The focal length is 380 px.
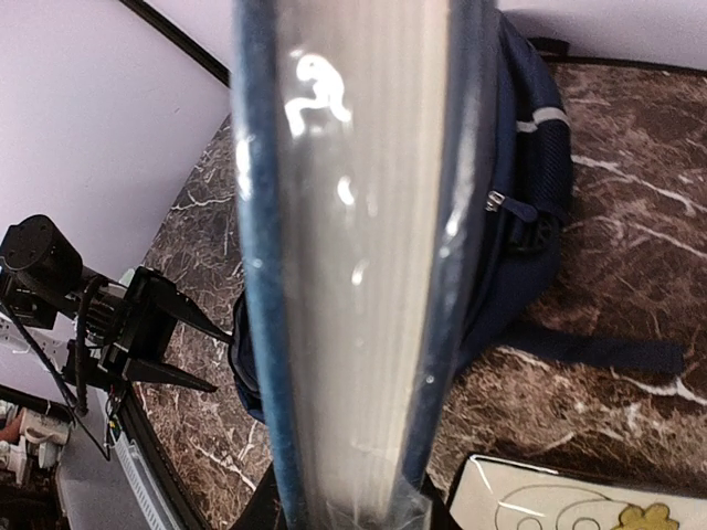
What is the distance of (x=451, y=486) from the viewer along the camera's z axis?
246 millimetres

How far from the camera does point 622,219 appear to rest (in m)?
0.261

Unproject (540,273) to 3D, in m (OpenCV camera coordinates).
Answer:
(0.143, 0.006, 0.249)

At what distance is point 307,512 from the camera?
0.066m

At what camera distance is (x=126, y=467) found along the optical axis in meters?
0.545

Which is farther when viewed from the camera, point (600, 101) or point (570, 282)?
point (600, 101)

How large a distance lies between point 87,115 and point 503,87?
867 millimetres

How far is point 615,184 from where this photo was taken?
10.78 inches

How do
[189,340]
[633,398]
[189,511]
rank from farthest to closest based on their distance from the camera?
1. [189,340]
2. [189,511]
3. [633,398]

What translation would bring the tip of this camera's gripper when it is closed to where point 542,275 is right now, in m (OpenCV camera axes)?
(0.144, -0.045, 0.155)

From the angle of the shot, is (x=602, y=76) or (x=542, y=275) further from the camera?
(x=602, y=76)

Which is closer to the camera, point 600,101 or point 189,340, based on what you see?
point 600,101

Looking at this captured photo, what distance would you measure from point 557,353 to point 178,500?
51.5cm

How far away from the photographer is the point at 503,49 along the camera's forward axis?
0.285 metres

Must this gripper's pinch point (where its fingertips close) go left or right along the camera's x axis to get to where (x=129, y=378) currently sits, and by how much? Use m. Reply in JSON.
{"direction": "left", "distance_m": 0.180}

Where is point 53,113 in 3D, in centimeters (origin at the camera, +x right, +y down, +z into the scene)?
(-65.8, -34.6, 63.8)

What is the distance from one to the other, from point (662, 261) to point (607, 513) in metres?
0.195

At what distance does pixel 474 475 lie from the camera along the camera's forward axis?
24.1 cm

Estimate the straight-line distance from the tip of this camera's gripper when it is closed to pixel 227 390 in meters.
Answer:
0.418

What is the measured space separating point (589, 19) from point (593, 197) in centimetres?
22.5

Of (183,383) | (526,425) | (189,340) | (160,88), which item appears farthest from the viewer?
(160,88)

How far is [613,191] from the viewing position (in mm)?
273

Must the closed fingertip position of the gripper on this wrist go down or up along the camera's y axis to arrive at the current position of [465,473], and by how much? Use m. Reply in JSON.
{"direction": "down", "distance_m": 0.104}

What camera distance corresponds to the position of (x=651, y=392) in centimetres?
20.0

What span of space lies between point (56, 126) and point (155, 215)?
34.4 cm

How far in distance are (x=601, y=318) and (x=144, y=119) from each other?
3.181 ft

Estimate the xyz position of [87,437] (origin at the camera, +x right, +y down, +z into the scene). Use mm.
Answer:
(-609, 411, 697)
